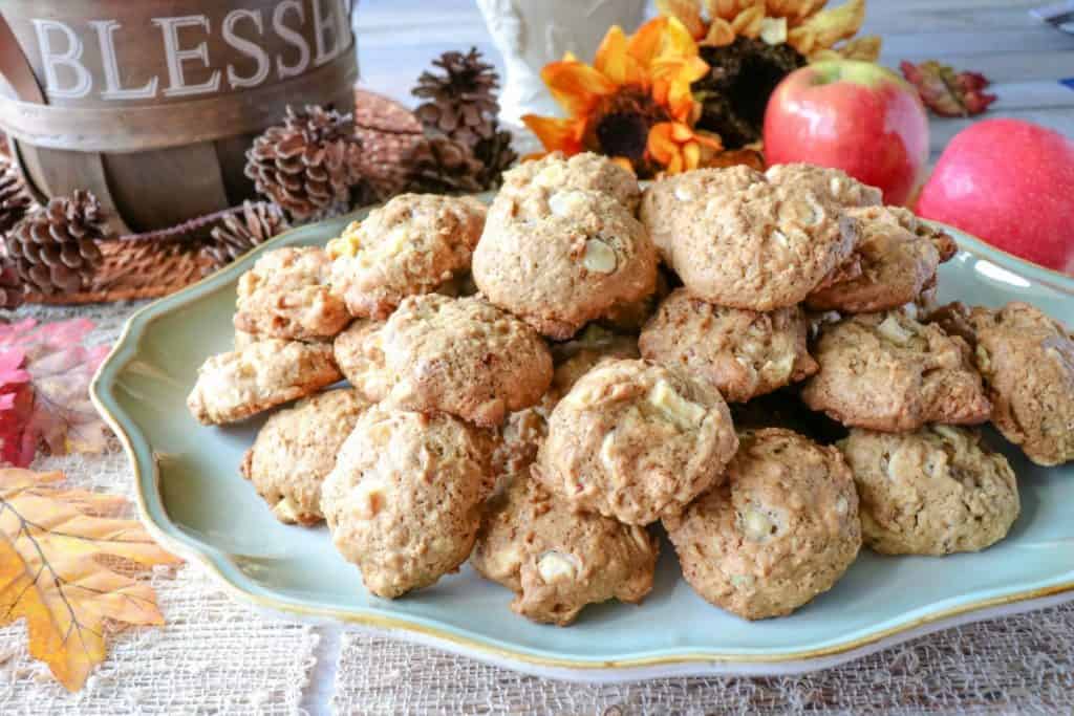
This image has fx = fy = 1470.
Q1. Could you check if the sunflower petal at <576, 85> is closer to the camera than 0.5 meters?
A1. no

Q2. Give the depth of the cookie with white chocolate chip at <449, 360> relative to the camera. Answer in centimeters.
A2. 45.1

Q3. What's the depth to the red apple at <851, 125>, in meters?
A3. 0.658

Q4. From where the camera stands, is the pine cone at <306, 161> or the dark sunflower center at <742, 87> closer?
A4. pine cone

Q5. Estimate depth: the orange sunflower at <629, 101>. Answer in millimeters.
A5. 671

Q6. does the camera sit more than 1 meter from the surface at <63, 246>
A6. no

